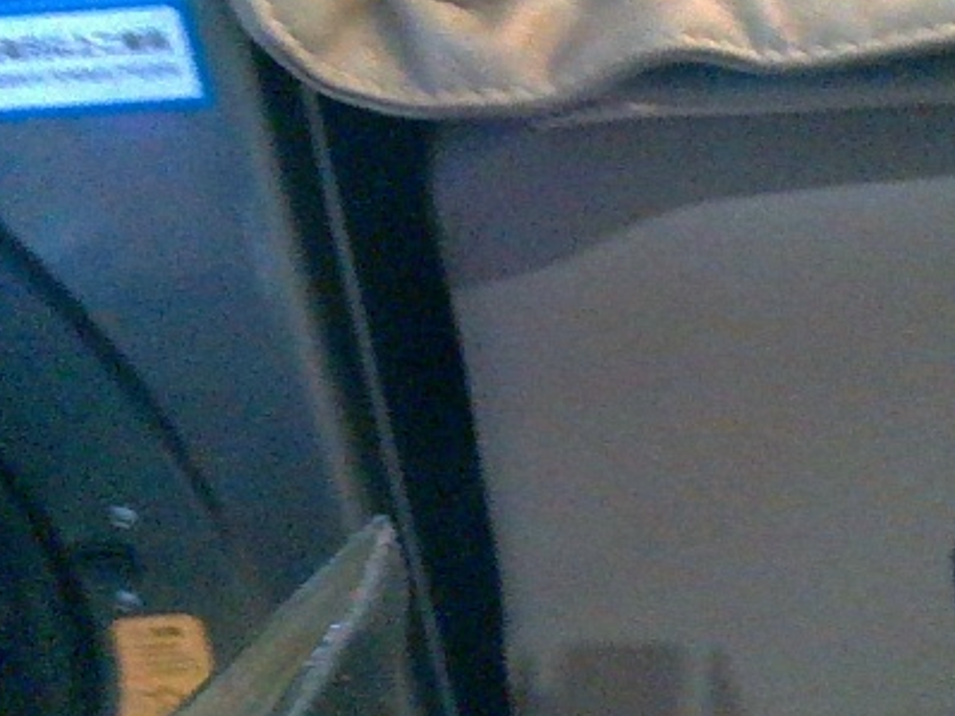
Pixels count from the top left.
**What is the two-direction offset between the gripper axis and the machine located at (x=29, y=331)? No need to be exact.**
To center the machine located at (x=29, y=331) on the tool axis, the gripper moves 15 cm to the left and 6 cm down.

